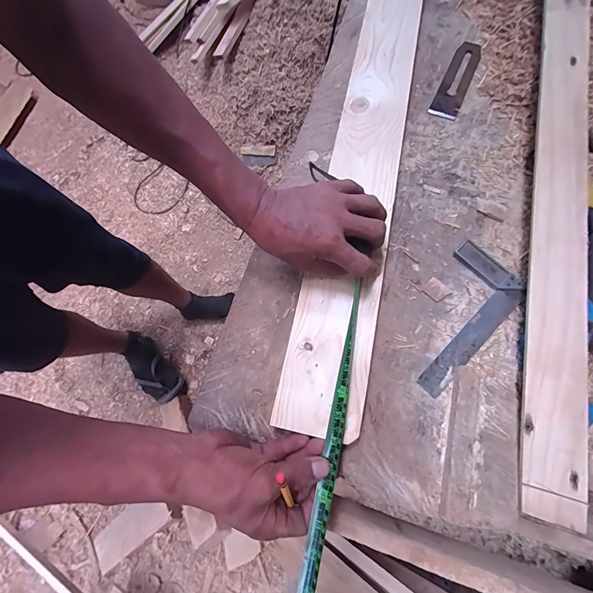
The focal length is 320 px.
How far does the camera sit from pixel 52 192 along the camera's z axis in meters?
0.58

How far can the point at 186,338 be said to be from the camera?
1154 millimetres

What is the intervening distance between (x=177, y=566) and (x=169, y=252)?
98.2 centimetres

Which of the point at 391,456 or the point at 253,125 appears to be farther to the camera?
the point at 253,125

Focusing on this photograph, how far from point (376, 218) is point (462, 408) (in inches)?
8.85

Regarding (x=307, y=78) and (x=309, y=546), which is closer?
(x=309, y=546)

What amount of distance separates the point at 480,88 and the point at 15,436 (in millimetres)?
753

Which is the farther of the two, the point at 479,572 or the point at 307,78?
the point at 307,78

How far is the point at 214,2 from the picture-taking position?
45.93 inches

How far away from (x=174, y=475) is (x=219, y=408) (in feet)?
0.35

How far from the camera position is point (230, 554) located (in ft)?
2.57

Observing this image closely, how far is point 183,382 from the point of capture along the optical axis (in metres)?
1.10

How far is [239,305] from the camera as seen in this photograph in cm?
42.6

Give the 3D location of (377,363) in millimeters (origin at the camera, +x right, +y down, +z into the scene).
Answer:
(97, 80, 387)

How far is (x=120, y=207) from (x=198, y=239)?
371 millimetres

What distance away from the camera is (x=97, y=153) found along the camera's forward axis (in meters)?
1.42

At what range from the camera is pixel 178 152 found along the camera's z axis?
0.31 metres

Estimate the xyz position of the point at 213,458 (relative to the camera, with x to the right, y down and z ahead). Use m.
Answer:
(-0.074, 0.145, 0.291)

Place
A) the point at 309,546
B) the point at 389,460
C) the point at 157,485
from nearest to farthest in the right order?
the point at 157,485, the point at 309,546, the point at 389,460

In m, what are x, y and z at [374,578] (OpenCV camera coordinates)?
(0.142, 0.517, 0.603)

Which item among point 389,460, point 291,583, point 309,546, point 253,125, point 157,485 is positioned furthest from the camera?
point 253,125

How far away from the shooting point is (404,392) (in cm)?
37.4

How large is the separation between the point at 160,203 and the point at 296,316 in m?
1.19
